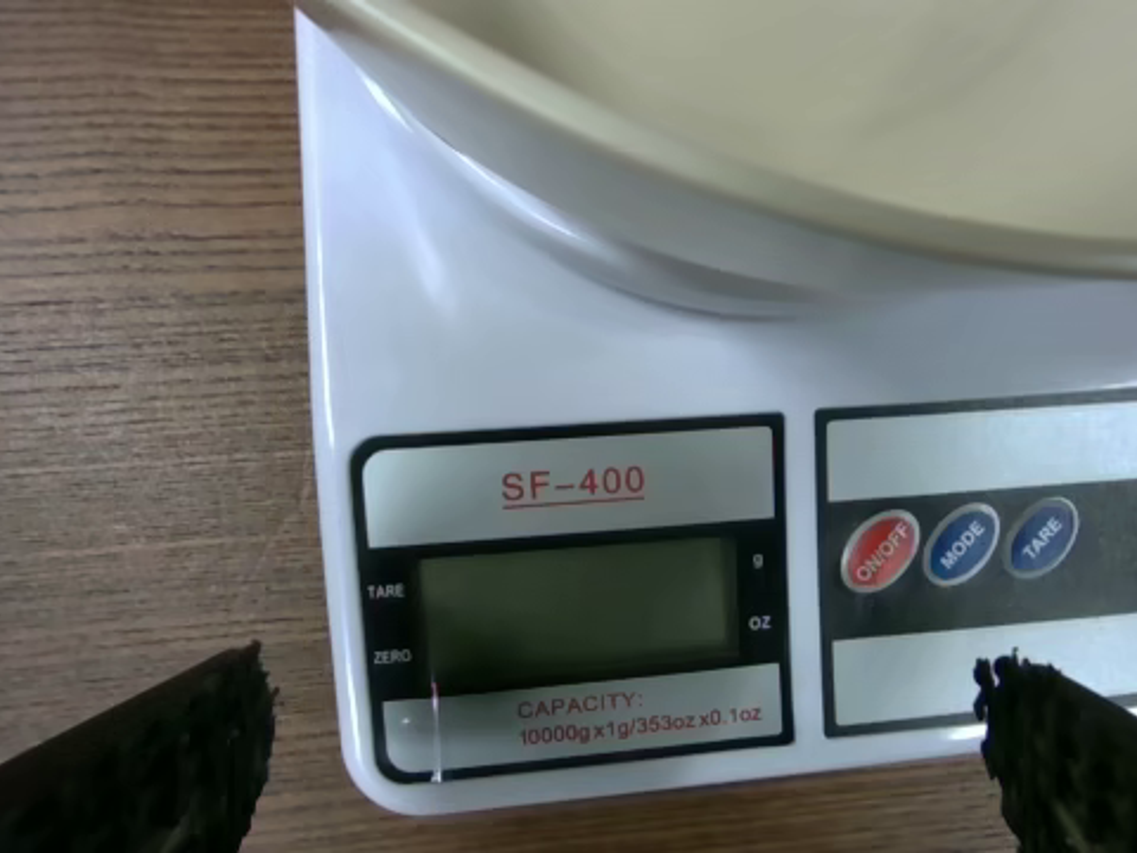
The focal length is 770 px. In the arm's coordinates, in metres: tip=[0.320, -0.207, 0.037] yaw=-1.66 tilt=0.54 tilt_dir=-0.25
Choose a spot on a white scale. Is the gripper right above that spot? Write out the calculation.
White scale: pixel (699, 524)
Spot straight below the gripper: (622, 652)
Gap right in the image ≈ 0.012 m
Gap up in the image ≈ 0.020 m
Image right, in the arm's axes = (cos(yaw), sin(yaw)) = (cos(-1.66), sin(-1.66)) = (-0.089, -0.996)
Image up, in the arm's axes = (-sin(yaw), cos(yaw)) = (0.996, -0.089)
Move = gap right · image right + gap up · image up = 0.012 · (-0.089, -0.996) + 0.020 · (0.996, -0.089) = (0.019, -0.014) m
Goal = tip + move = (0.320, -0.207) + (0.019, -0.014) = (0.339, -0.221) m
Distance to move = √(0.019² + (-0.014)²) = 0.024 m
Lined up (within 0.02 m)? 0.024 ≥ 0.02, so no
